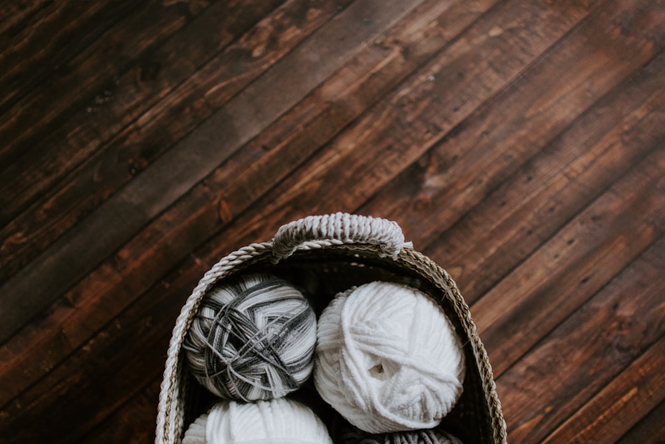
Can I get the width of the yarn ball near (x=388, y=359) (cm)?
Just about 10.0 cm.
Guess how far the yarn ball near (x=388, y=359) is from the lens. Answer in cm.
The depth is 52.2 cm.
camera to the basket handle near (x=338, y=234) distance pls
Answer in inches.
It's about 18.8 in away.
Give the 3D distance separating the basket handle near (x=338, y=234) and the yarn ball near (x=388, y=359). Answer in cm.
That's roughly 10.3 cm.
